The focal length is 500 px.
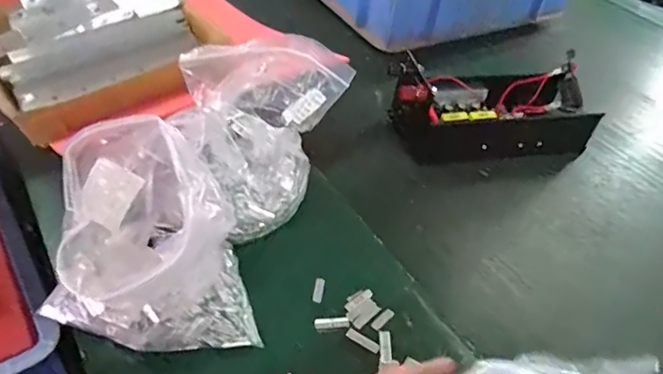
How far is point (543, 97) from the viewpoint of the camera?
67.0 cm

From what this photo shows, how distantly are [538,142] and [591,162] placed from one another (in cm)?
64.5

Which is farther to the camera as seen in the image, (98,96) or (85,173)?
(98,96)

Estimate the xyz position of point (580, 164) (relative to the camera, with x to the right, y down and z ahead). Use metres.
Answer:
(0.589, -0.053, 1.186)

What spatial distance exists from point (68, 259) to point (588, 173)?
1.161 meters

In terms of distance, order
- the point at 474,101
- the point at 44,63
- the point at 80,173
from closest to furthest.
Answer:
the point at 80,173
the point at 44,63
the point at 474,101

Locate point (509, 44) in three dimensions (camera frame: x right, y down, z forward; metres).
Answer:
(0.305, -0.245, 0.860)

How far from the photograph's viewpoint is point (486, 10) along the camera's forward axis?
767 millimetres

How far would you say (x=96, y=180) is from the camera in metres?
0.384

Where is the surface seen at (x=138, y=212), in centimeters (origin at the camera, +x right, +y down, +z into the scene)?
(-16.1, 2.2, 41.6)

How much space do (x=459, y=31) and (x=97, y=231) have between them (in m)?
0.613

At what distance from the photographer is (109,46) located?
0.558 meters

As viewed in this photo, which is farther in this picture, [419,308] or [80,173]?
[419,308]

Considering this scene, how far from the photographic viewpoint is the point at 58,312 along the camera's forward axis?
421mm

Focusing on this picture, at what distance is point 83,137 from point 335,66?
236 mm

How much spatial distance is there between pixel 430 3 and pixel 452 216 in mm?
312

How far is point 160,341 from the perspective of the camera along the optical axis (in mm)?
393

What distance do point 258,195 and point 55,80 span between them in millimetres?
279

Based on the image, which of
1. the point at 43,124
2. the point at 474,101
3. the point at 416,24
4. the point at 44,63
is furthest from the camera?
the point at 416,24

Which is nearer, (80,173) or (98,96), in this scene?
(80,173)

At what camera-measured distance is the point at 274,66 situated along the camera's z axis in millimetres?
439

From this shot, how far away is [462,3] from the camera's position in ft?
2.421

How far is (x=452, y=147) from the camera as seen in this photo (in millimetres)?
614
